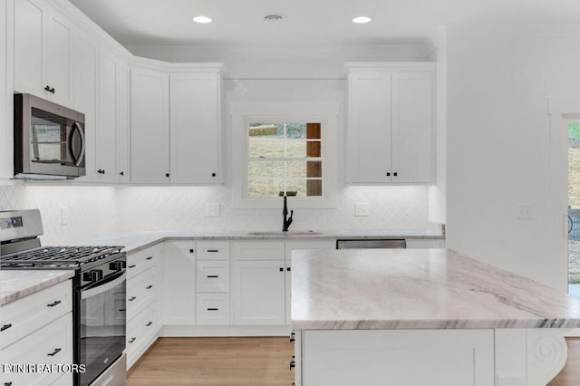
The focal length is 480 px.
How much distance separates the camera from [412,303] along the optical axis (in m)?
1.63

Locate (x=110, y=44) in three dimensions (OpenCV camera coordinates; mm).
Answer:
(-1421, -1170, 3771)

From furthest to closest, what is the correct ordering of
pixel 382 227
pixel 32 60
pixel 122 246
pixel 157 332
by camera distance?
1. pixel 382 227
2. pixel 157 332
3. pixel 122 246
4. pixel 32 60

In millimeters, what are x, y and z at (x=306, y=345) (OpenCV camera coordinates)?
(52, 471, 1474)

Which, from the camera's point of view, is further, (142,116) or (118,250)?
(142,116)

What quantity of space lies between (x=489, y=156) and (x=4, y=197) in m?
3.76

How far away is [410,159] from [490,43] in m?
1.22

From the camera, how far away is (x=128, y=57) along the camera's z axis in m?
4.18

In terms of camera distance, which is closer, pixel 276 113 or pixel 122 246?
pixel 122 246

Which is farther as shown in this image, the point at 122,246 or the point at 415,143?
the point at 415,143

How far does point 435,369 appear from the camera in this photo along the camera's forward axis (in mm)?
1496

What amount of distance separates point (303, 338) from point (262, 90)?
3.71 metres

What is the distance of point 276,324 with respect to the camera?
14.0 feet

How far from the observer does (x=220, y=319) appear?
4.25 m

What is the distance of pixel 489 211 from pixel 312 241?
5.21 ft

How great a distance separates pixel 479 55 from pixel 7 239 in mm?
3906

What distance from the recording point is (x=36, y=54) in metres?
2.66

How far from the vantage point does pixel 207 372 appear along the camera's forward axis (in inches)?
135

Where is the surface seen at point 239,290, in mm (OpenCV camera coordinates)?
(-449, 869, 4258)

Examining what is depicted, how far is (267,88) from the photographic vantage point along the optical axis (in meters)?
4.86

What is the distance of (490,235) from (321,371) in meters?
3.21

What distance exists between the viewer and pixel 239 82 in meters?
4.84

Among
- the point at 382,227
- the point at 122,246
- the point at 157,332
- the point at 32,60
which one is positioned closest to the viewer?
the point at 32,60
